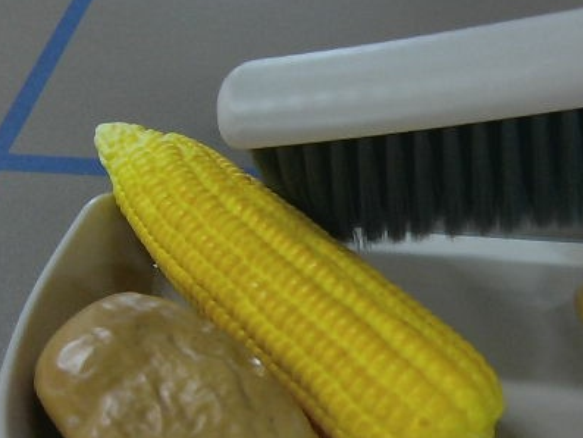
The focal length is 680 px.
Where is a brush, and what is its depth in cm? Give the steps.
Position in the image: (563, 118)
Endpoints: (532, 16), (571, 224)
Size in pixels = √((571 − 532)² + (224 − 16)²) = 212 px
Actual size ≈ 5.9 cm
Distance from the camera = focal length × actual size ÷ size in pixels = 680 × 5.9 ÷ 212 = 18.9 cm
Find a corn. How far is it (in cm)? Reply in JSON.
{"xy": [406, 403], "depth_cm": 17.5}
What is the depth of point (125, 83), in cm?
32.1
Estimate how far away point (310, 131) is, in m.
0.18
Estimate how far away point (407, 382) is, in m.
0.18
